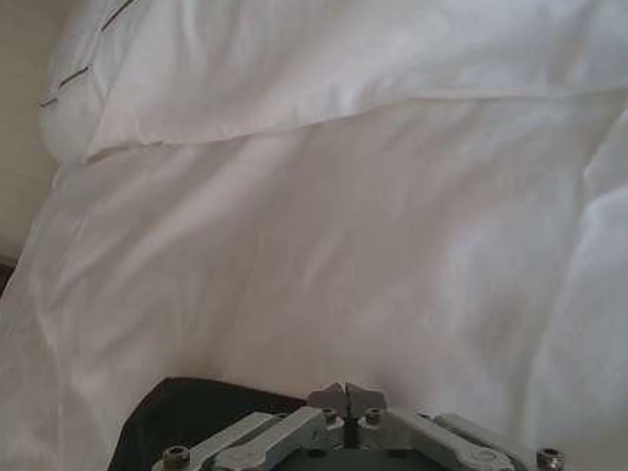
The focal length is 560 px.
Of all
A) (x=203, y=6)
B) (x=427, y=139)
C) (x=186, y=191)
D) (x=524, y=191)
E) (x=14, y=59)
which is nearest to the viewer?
(x=524, y=191)

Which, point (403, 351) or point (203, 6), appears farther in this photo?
point (203, 6)

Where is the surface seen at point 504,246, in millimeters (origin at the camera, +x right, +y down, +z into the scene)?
(69, 4, 202)

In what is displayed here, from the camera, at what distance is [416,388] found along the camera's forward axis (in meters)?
0.215

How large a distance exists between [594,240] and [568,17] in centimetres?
8.0

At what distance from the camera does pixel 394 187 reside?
0.857 feet

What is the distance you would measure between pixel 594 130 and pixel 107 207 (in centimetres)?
60.6

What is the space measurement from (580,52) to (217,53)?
0.881ft

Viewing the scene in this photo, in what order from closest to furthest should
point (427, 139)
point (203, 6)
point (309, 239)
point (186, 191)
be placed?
point (427, 139) < point (309, 239) < point (203, 6) < point (186, 191)

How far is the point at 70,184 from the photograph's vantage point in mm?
1029

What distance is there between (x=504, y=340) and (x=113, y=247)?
512mm

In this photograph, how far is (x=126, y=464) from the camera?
38.1 centimetres

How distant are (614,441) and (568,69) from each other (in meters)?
0.126

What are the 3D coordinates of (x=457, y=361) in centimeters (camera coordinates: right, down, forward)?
(5.3, 4.7, 20.4)

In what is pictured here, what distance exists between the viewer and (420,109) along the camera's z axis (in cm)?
26.4

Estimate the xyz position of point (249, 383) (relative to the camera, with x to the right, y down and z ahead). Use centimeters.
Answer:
(-3.6, 8.2, 30.7)

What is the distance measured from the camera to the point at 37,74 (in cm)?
312.7

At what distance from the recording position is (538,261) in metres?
0.189

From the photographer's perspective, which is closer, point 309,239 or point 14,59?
point 309,239

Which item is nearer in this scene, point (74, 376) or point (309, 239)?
point (309, 239)

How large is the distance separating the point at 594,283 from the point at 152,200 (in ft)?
1.590

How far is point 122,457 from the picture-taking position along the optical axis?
387mm

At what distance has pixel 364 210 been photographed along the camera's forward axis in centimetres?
27.4
